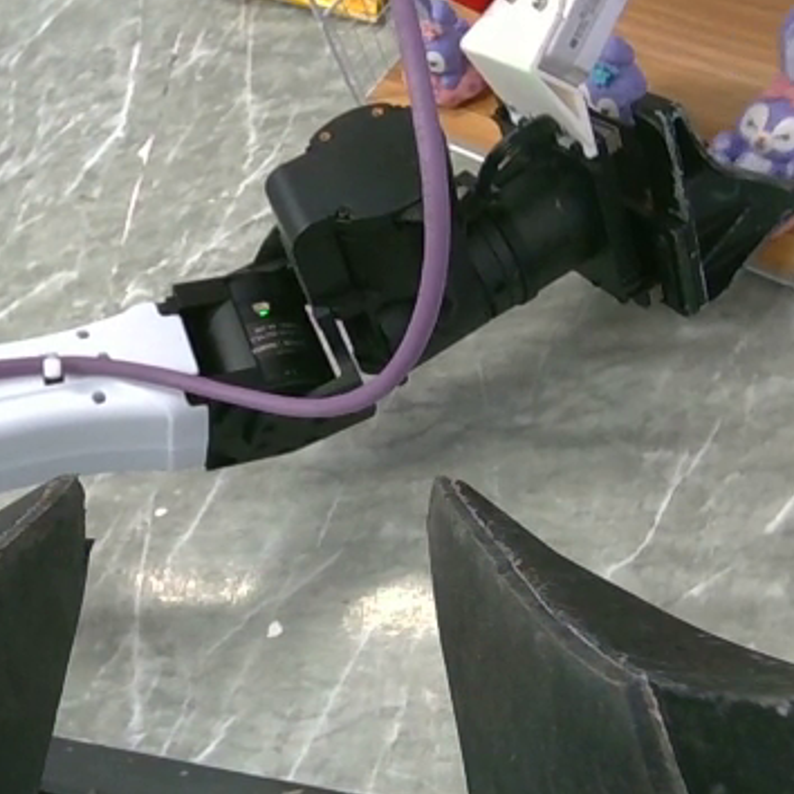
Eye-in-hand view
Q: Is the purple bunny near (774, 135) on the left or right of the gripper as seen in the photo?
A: right
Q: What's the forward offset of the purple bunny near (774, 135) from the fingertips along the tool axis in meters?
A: 0.275 meters
